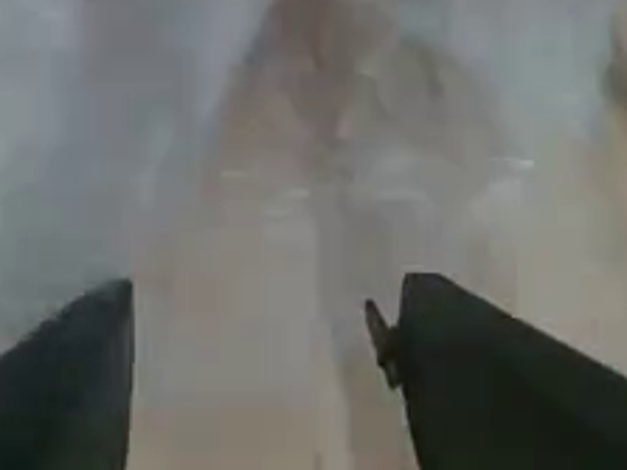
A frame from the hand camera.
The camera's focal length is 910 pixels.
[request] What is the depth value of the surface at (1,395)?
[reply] 7.2 centimeters.
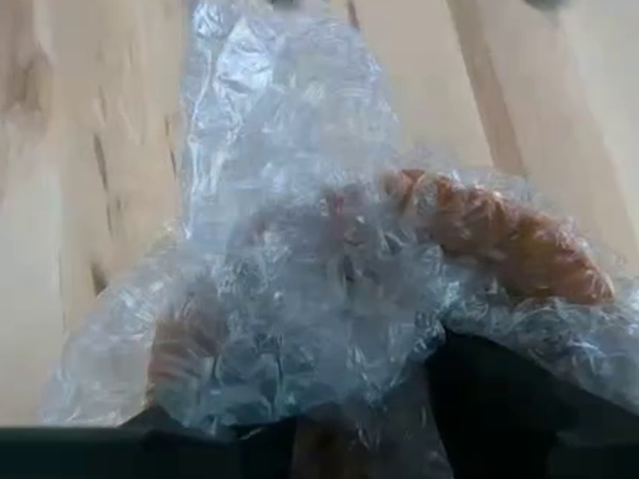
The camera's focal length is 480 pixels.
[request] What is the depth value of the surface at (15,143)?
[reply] 17.7 centimeters.
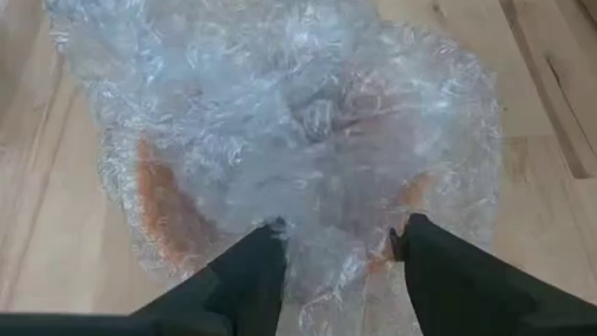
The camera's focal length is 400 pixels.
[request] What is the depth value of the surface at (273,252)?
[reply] 8.3 centimeters.
